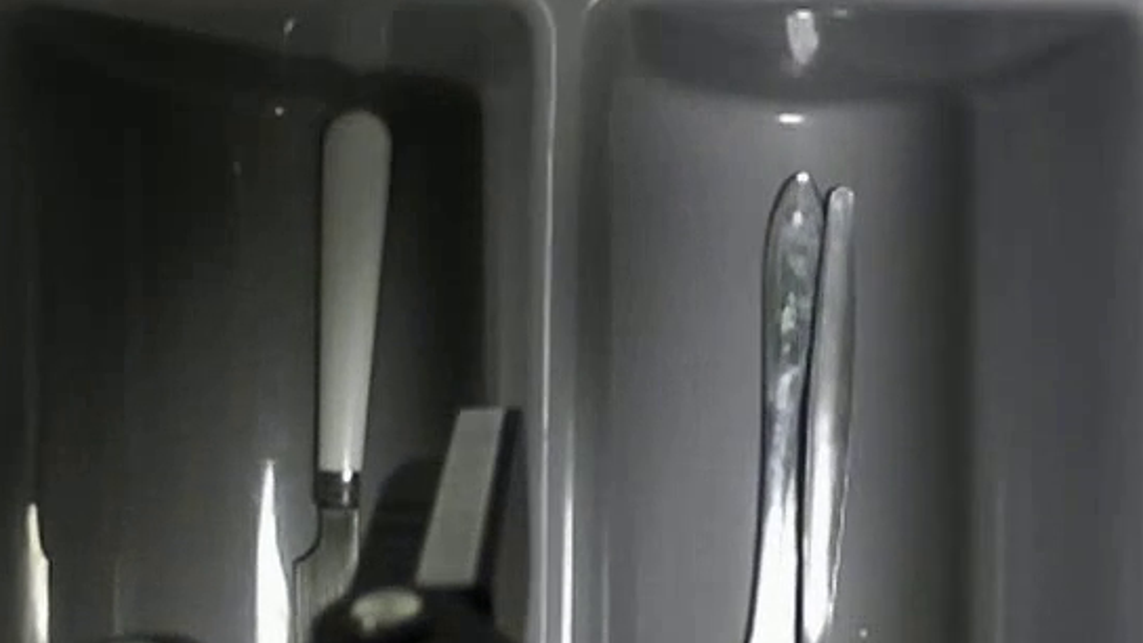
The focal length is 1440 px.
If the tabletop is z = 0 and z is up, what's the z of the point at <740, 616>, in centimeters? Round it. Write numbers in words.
Zero centimetres.
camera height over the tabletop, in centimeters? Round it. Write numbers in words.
Thirty-nine centimetres.
